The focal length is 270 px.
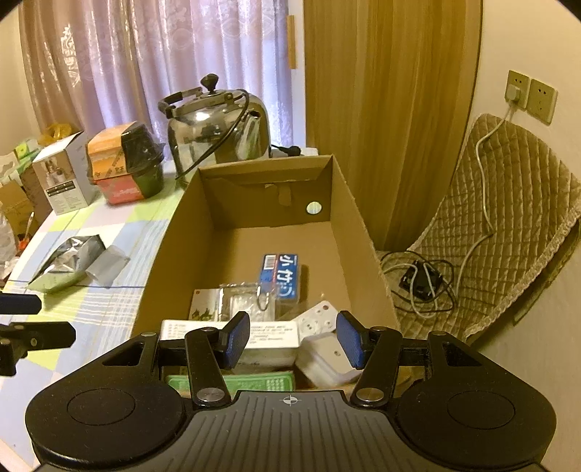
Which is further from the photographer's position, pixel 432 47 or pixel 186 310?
pixel 432 47

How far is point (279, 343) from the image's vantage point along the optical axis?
21.7cm

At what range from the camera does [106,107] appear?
3.873 feet

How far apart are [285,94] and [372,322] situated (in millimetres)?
1411

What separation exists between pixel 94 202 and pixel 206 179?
1.433ft

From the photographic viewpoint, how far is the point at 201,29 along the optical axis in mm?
1009

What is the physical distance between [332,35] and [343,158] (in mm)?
351

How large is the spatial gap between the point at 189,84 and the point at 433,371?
1.649 meters

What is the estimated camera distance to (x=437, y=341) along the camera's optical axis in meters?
0.079

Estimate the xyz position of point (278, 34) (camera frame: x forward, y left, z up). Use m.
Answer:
(1.055, 0.062, 1.111)

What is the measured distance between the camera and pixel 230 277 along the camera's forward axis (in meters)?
0.394

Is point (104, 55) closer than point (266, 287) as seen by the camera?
No

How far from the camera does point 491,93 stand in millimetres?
488

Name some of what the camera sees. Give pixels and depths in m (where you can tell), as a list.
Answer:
- steel kettle (218, 131): 0.455 m
- green-and-white spray box (232, 383)
- blue toothpaste carton (281, 276): 0.350 m
- small white carton (65, 178): 0.495 m
- orange label (121, 164): 0.472 m
- white power strip (316, 318): 0.316 m

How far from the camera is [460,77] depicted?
20.96 inches

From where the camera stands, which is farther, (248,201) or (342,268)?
(248,201)

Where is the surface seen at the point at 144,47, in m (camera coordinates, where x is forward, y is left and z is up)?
(0.997, 0.793, 1.114)

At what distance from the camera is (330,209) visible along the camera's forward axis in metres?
0.454
